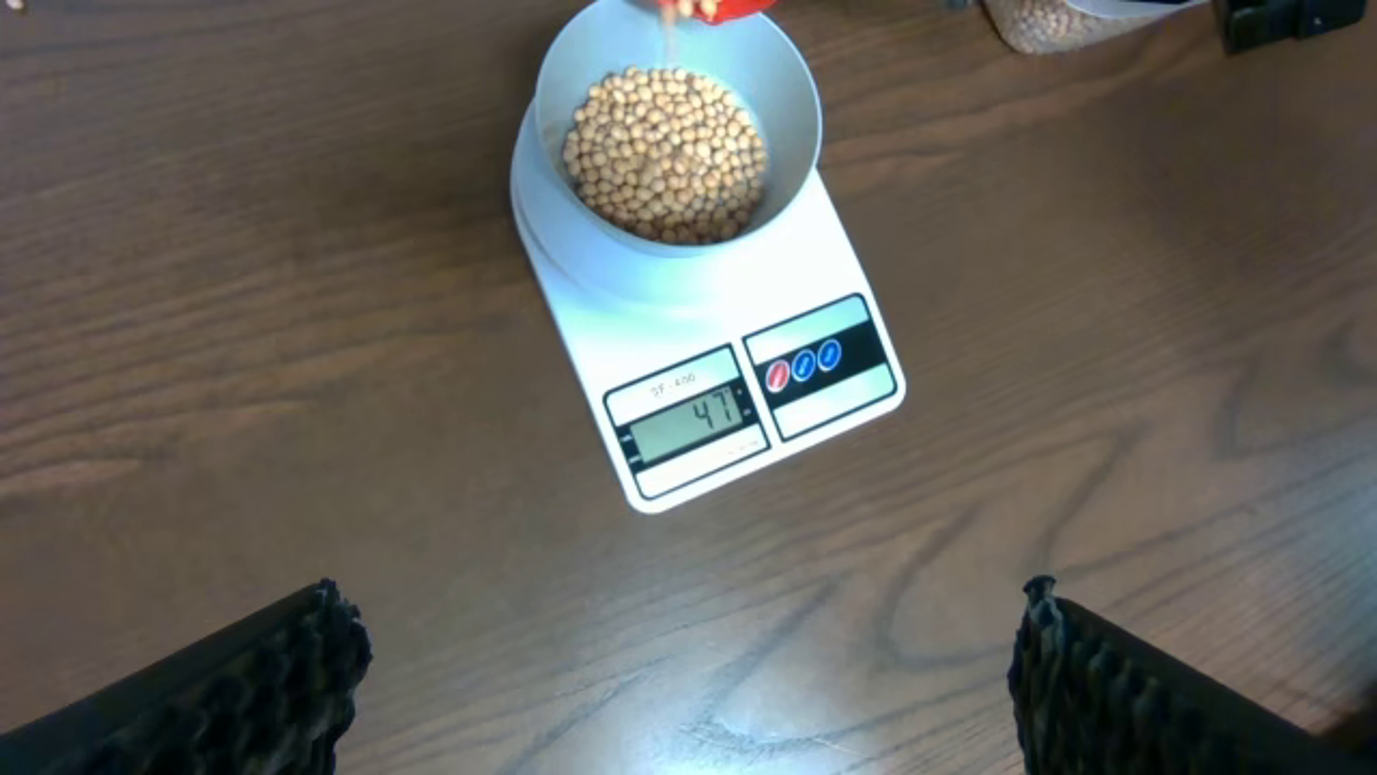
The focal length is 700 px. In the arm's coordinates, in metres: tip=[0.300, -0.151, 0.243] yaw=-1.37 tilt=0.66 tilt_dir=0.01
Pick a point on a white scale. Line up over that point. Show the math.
White scale: pixel (728, 345)
Spot straight below the gripper: (615, 554)
Gap right in the image ≈ 0.051 m
Gap up in the image ≈ 0.100 m
Image right, in the arm's axes = (cos(yaw), sin(yaw)) = (cos(-1.37), sin(-1.37)) = (0.199, -0.980)
Image up, in the arm's axes = (-sin(yaw), cos(yaw)) = (0.980, 0.199)
Move = gap right × image right + gap up × image up = 0.051 × (0.199, -0.980) + 0.100 × (0.980, 0.199) = (0.108, -0.030) m
Target = tip + move = (0.300, -0.151) + (0.108, -0.030) = (0.408, -0.181) m
Distance to move = √(0.108² + (-0.030)²) = 0.112 m
Lined up to begin with (within 0.02 m)? 0.112 ≥ 0.02, so no
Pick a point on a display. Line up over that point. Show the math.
Display: pixel (704, 416)
Spot straight below the gripper: (615, 554)
Gap right in the image ≈ 0.040 m
Gap up in the image ≈ 0.065 m
Image right, in the arm's axes = (cos(yaw), sin(yaw)) = (cos(-1.37), sin(-1.37)) = (0.199, -0.980)
Image up, in the arm's axes = (-sin(yaw), cos(yaw)) = (0.980, 0.199)
Move = gap right × image right + gap up × image up = 0.040 × (0.199, -0.980) + 0.065 × (0.980, 0.199) = (0.072, -0.026) m
Target = tip + move = (0.300, -0.151) + (0.072, -0.026) = (0.372, -0.177) m
Distance to move = √(0.072² + (-0.026)²) = 0.077 m
Lined up to begin with (within 0.02 m)? 0.077 ≥ 0.02, so no
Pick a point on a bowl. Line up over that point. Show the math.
Bowl: pixel (743, 52)
Spot straight below the gripper: (615, 554)
Gap right in the image ≈ 0.048 m
Gap up in the image ≈ 0.224 m
Image right, in the arm's axes = (cos(yaw), sin(yaw)) = (cos(-1.37), sin(-1.37)) = (0.199, -0.980)
Image up, in the arm's axes = (-sin(yaw), cos(yaw)) = (0.980, 0.199)
Move = gap right × image right + gap up × image up = 0.048 × (0.199, -0.980) + 0.224 × (0.980, 0.199) = (0.229, -0.002) m
Target = tip + move = (0.300, -0.151) + (0.229, -0.002) = (0.529, -0.153) m
Distance to move = √(0.229² + (-0.002)²) = 0.229 m
Lined up to begin with (within 0.02 m)? 0.229 ≥ 0.02, so no
